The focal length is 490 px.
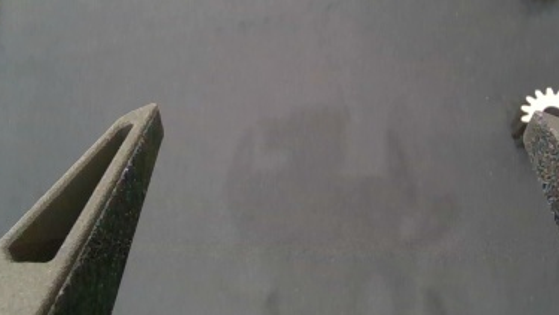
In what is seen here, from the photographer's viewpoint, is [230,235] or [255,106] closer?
[230,235]

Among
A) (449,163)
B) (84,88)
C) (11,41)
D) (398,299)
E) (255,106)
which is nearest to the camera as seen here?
(398,299)

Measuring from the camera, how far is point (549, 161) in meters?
0.112

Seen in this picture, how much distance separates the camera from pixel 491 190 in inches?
12.89

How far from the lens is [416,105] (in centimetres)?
35.6

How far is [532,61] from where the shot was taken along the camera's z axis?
0.354 meters

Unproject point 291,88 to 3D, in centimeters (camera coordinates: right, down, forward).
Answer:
(1.0, -5.4, 37.5)

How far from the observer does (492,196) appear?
326 millimetres

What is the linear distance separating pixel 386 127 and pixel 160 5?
223 millimetres

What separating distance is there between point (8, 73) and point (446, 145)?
1.191 feet

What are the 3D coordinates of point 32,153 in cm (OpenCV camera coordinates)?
(-19.3, -0.4, 38.7)

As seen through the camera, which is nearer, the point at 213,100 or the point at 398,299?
the point at 398,299

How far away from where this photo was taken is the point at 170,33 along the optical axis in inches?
16.09

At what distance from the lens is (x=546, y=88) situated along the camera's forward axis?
1.134 ft

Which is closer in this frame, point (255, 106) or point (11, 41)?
point (255, 106)

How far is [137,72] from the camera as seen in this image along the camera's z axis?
0.399 m

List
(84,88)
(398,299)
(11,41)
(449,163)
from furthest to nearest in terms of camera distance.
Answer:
(11,41)
(84,88)
(449,163)
(398,299)

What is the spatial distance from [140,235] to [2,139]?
147mm

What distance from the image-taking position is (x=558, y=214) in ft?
0.353

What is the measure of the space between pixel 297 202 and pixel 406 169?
81 mm

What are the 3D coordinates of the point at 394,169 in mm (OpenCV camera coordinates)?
(82, 8, 343)

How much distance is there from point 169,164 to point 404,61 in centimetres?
19.7

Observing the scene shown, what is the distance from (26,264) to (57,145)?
33.6cm
